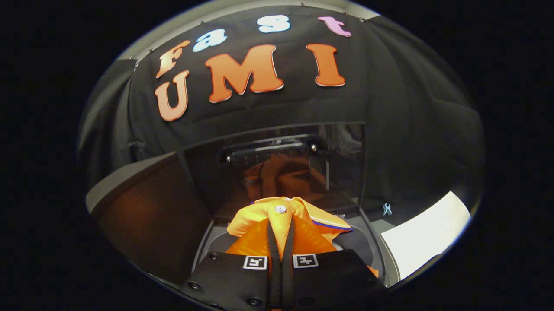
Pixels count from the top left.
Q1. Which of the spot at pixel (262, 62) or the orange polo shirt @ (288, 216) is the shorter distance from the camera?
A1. I'd say the orange polo shirt @ (288, 216).

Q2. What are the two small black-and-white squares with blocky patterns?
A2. fiducial markers on the gripper

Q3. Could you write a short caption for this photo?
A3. A fisheye view from a gripper shows orange and yellow fabric in front of a black backdrop with colourful letters on it.

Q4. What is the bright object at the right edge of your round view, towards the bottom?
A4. a flat white panel or sheet

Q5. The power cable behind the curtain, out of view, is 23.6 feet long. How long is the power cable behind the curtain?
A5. The power cable behind the curtain is 23.6 feet long.

